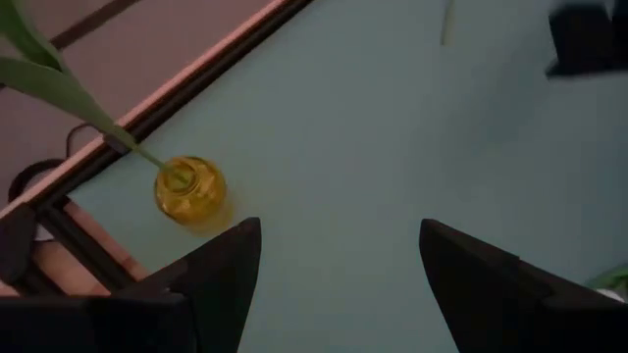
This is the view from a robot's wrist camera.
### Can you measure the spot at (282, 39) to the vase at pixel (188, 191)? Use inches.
11.2 in

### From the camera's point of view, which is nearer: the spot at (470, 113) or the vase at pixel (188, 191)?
the vase at pixel (188, 191)

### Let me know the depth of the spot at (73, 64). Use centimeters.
134.8 cm

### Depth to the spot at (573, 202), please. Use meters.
0.451 m

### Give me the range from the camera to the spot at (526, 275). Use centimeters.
6.6 cm

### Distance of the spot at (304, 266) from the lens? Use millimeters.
373 mm

